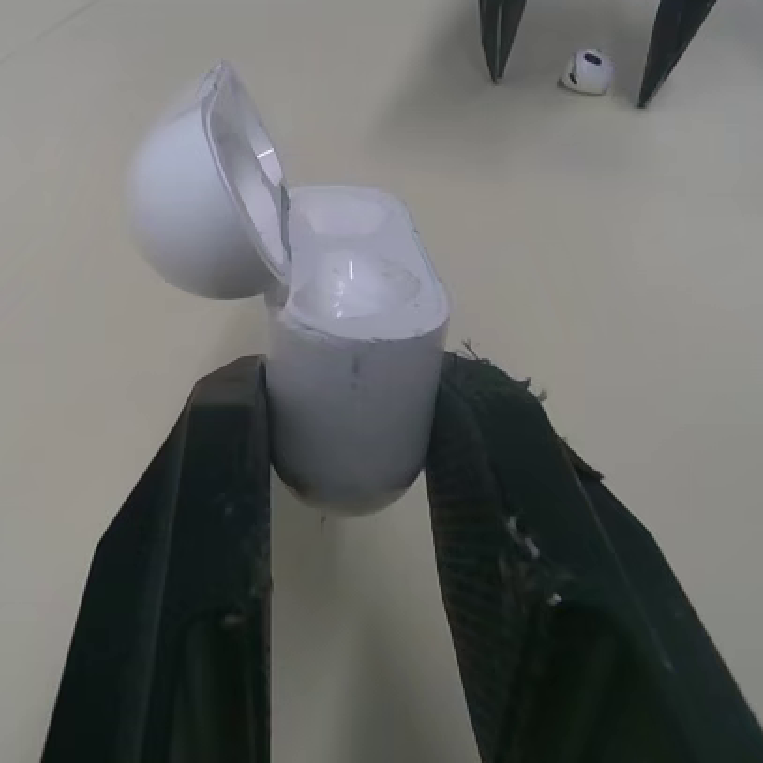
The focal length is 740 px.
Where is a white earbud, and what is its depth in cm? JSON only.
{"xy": [591, 70], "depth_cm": 26.1}
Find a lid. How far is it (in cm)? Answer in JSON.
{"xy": [207, 195], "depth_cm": 7.7}
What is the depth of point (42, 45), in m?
0.354
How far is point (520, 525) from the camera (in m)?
0.063
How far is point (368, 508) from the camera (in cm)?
8.7
